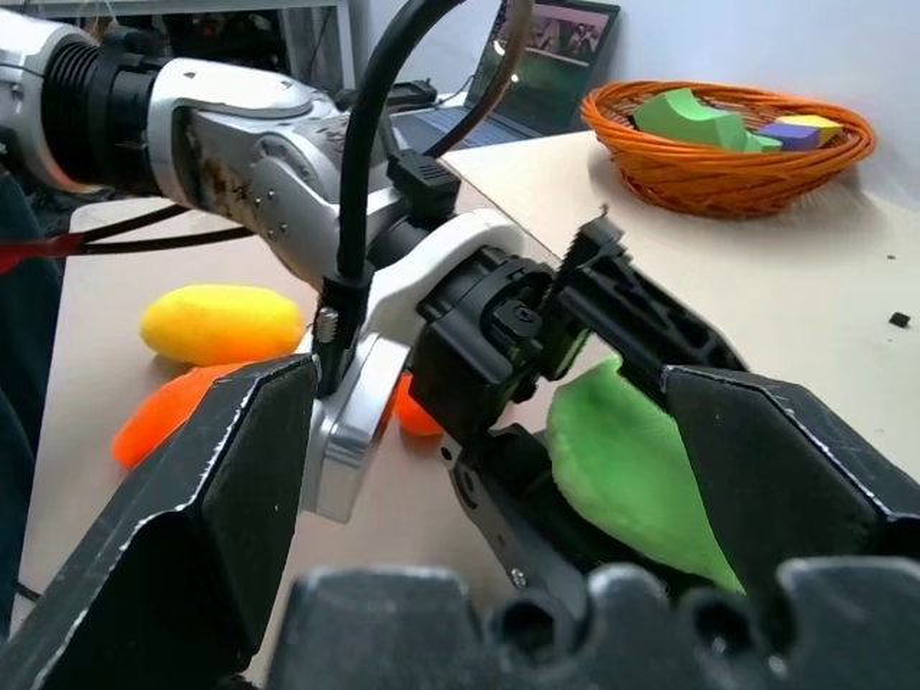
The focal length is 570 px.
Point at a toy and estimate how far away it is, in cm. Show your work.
Location: (672, 115)
Endpoints: (641, 106), (744, 125)
Apparent span = √((744 - 641)² + (125 - 106)²) = 105 px
True span ≈ 11.1 cm
Depth = focal length × true span / apparent span = 570 × 11.1 / 105 = 60.3 cm
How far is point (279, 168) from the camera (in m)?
0.192
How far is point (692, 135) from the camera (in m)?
0.586
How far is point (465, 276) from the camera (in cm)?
17.0
